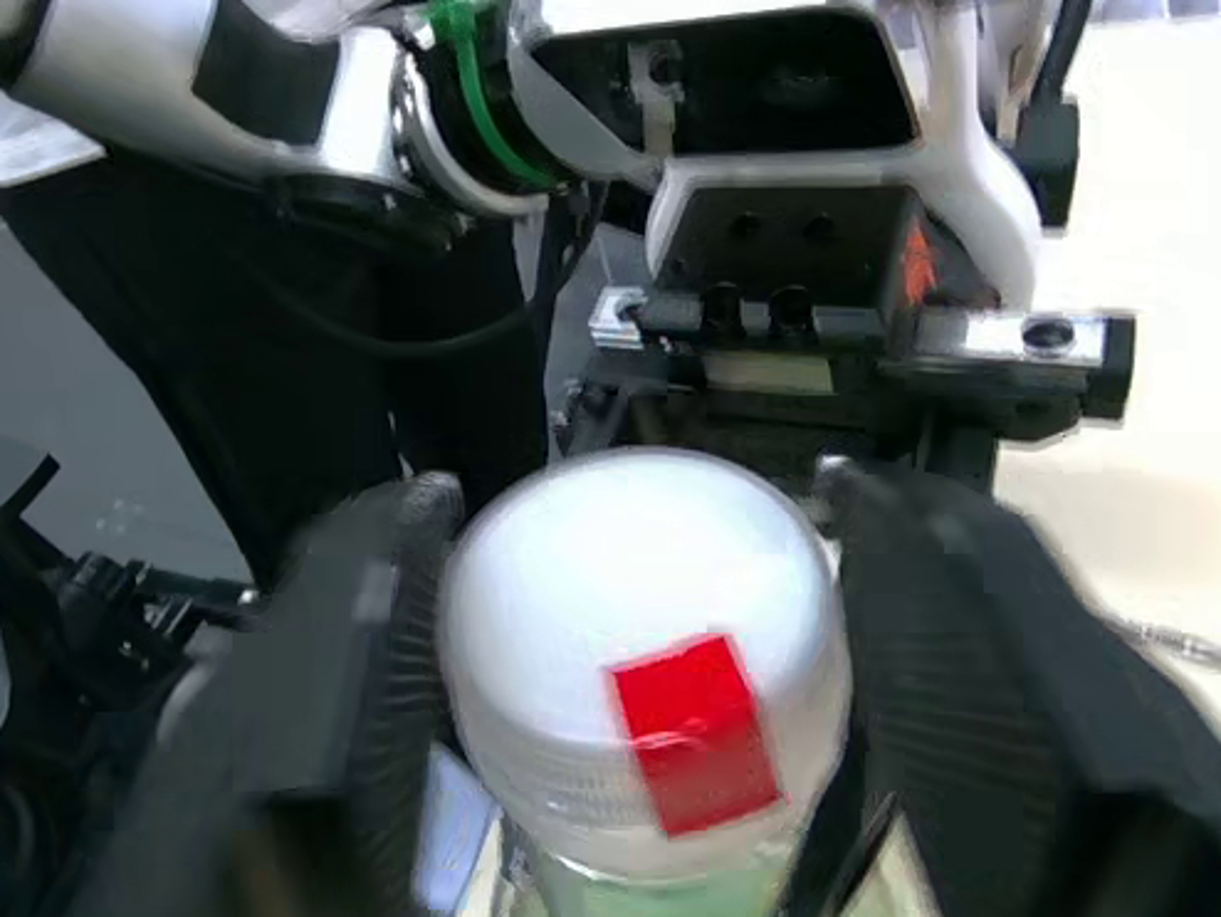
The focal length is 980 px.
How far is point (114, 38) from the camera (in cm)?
26.2
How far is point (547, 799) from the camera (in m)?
0.085
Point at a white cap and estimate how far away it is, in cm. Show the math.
Pixel: (643, 633)
Edge pixels: (611, 452), (679, 874)
Apparent size = √((679 − 611)² + (874 − 452)²) = 427 px
True size ≈ 4.1 cm
Distance = focal length × true size ÷ apparent size = 980 × 4.1 ÷ 427 = 9.4 cm
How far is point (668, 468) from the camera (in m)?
0.102
